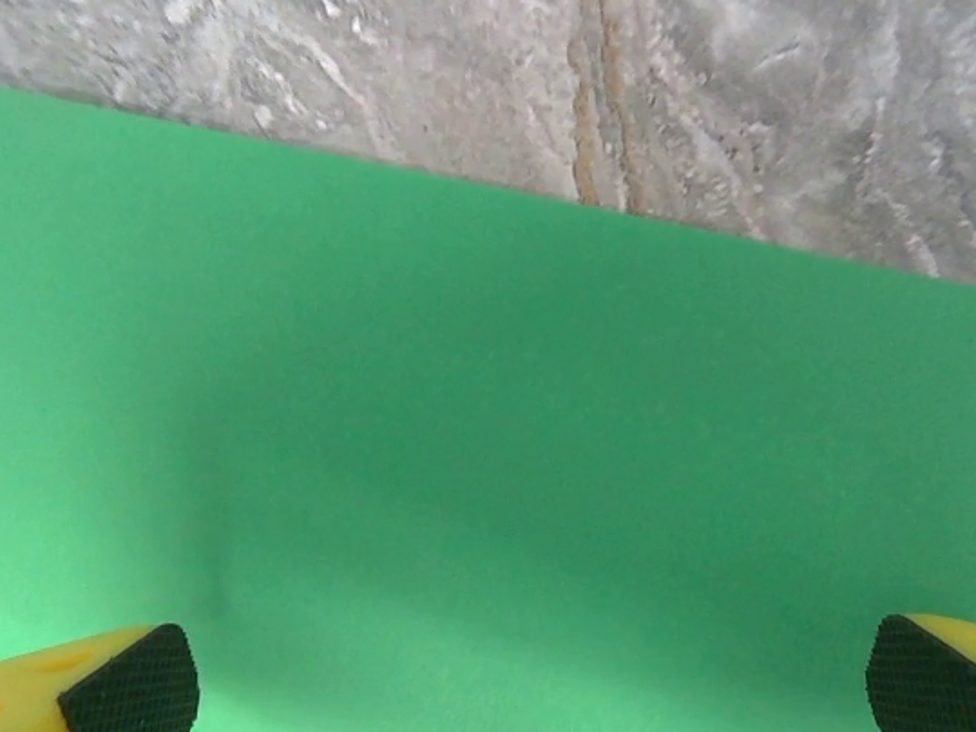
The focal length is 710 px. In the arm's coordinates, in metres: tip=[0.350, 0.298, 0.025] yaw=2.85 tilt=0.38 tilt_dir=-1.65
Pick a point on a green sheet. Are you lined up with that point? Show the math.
Green sheet: at (529, 504)
Where the gripper would land: (538, 627)
Gap right in the picture: about -0.001 m
Gap up in the picture: about 0.018 m
Picture right, in the arm's axes = (cos(yaw), sin(yaw)) = (cos(2.85), sin(2.85)) = (-0.958, 0.287)
Picture up, in the arm's axes = (-sin(yaw), cos(yaw)) = (-0.287, -0.958)
Move = gap right * picture right + gap up * picture up = -0.001 * (-0.958, 0.287) + 0.018 * (-0.287, -0.958) = (-0.004, -0.018) m
Goal = tip + move = (0.350, 0.298) + (-0.004, -0.018) = (0.346, 0.280) m
Length of the move = sqrt((-0.004)^2 + (-0.018)^2) = 0.018 m
Lined up (within 0.02 m)? 0.018 < 0.02, so yes
